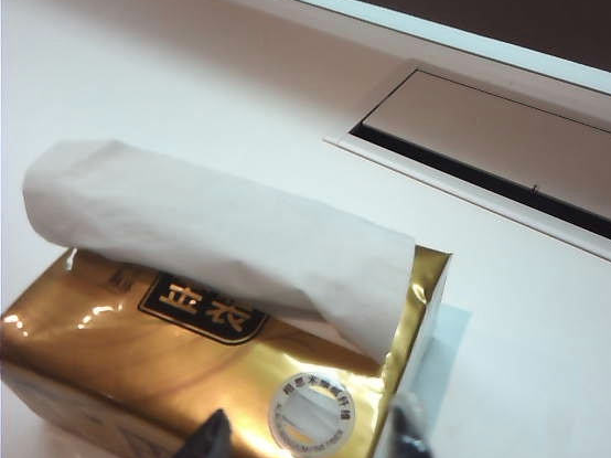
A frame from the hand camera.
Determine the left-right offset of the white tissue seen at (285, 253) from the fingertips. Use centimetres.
left: 1.5 cm

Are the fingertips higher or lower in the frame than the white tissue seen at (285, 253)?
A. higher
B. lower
B. lower

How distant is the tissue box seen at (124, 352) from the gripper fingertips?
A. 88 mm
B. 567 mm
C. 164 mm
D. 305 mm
A. 88 mm

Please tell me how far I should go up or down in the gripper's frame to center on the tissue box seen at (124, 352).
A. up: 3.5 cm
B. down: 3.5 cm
B. down: 3.5 cm

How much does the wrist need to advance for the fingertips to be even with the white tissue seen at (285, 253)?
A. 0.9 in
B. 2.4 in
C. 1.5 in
B. 2.4 in

